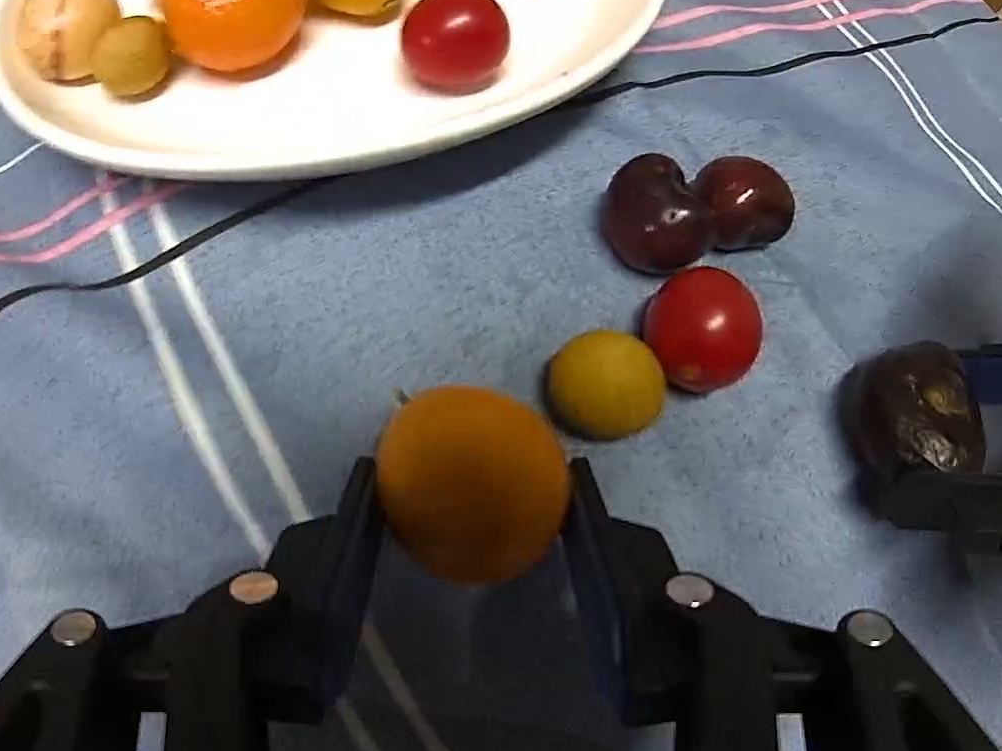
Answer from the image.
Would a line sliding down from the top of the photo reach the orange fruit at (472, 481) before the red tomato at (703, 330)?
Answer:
no
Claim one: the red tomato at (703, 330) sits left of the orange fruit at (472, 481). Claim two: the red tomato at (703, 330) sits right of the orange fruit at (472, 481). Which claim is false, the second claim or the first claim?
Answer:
the first claim
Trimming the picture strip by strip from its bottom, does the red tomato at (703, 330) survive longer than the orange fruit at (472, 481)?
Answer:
yes
